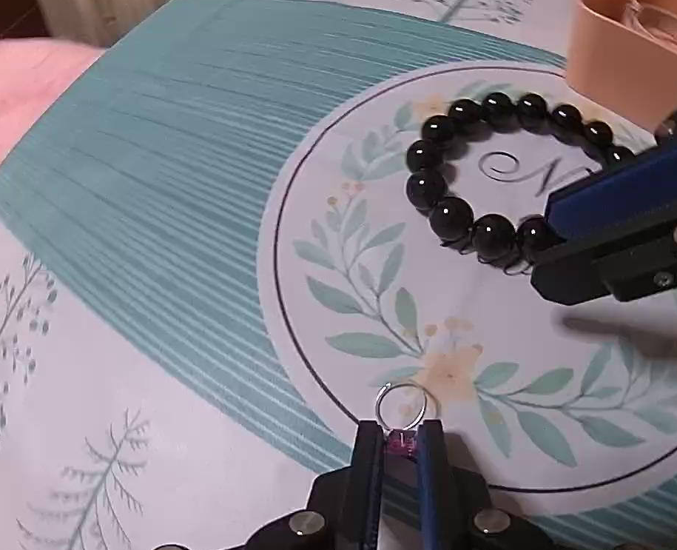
Q1. am i right that the spot at 59,200 is further from camera than the spot at 325,309
True or false?
A1. true

Q2. How far does the spot at 505,296 lie from the point of view of this shot in mm?
A2. ~146 mm

Q3. What's the z-distance of the spot at 467,314 from the camera in mm?
A3. ~145 mm

Q4. How far does the spot at 459,395 lie from the point of view of this shot in mm?
A4. ~132 mm

